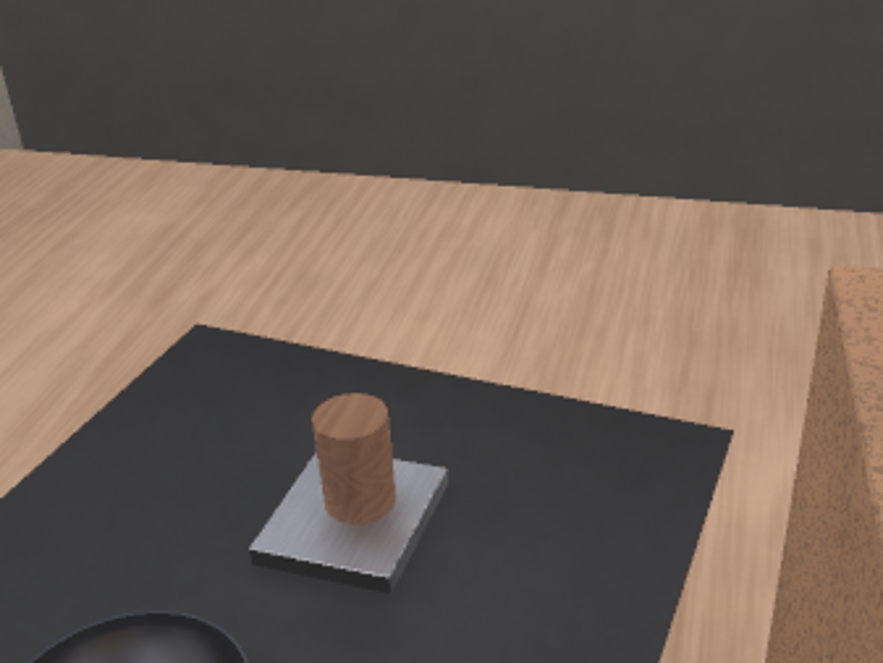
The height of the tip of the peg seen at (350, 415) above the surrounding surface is 1.8 inches.
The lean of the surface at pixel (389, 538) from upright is 89 degrees.
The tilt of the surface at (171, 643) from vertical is 35 degrees.
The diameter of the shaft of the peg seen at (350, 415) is 1.3 inches.
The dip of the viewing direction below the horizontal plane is 32 degrees.
